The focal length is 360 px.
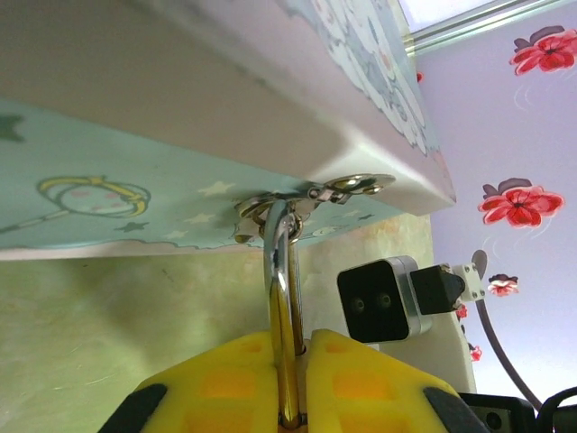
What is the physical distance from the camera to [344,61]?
0.063 m

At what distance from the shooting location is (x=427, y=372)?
7.02 inches

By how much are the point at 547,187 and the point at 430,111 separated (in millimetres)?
252

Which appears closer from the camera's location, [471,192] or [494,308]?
[494,308]

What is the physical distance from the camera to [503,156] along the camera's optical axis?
0.626 metres

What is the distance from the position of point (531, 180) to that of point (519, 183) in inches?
0.69

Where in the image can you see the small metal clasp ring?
(347,188)

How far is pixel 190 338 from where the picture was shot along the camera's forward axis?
141 millimetres

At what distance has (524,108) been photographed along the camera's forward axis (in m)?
0.622

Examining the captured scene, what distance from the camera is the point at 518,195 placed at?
60.4cm

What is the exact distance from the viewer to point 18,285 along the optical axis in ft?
0.308

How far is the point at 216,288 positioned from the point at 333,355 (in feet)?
0.300

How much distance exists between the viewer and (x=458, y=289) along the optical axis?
0.179m

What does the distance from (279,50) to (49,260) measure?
0.311ft

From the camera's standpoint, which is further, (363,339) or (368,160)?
(363,339)

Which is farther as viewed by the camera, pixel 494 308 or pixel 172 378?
pixel 494 308

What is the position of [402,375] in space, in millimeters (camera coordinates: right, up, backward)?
(22, -31, -68)

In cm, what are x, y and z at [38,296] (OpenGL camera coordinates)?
(-7.0, -2.2, -9.8)
